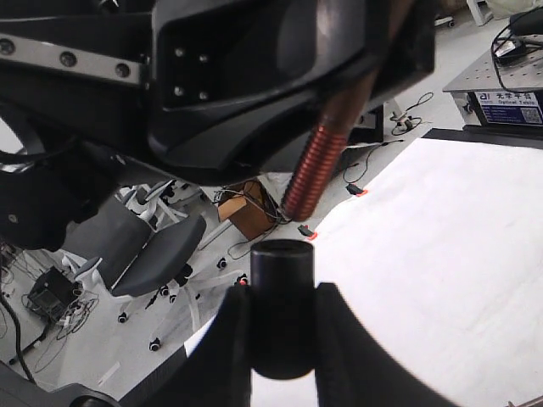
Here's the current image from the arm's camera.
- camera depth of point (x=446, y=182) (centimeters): 65.3
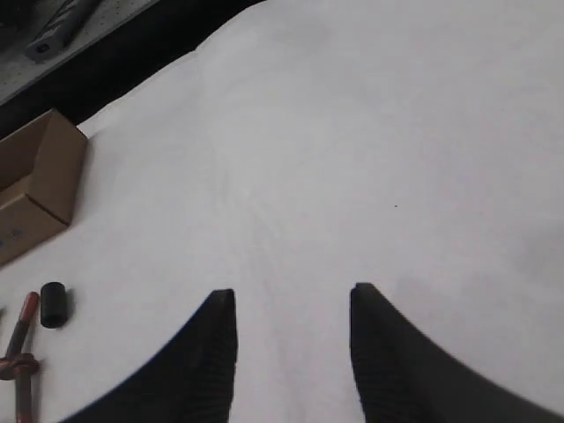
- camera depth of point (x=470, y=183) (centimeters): 25.3
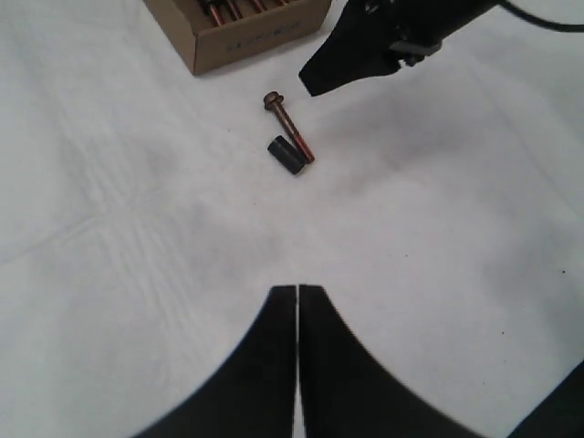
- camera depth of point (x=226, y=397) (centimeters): 6.9
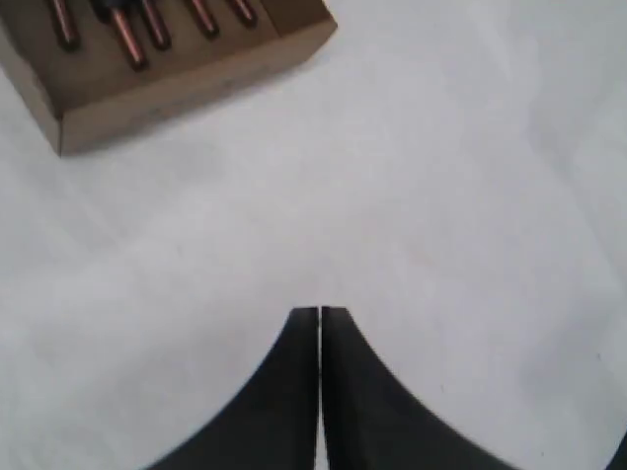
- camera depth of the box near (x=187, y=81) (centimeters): 21.8
